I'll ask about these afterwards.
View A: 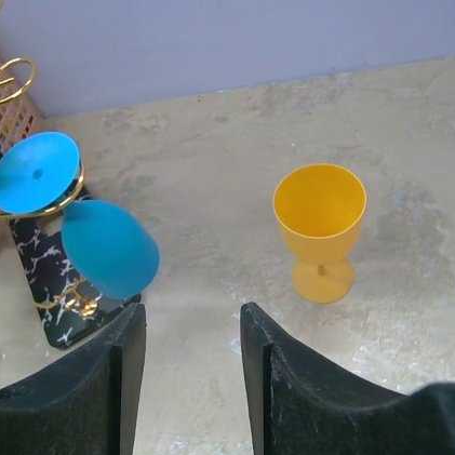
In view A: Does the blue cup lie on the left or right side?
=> Left.
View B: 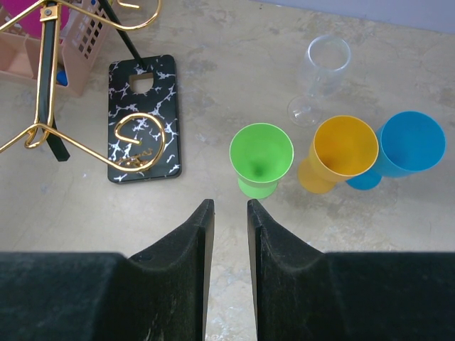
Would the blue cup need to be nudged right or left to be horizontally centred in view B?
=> Left.
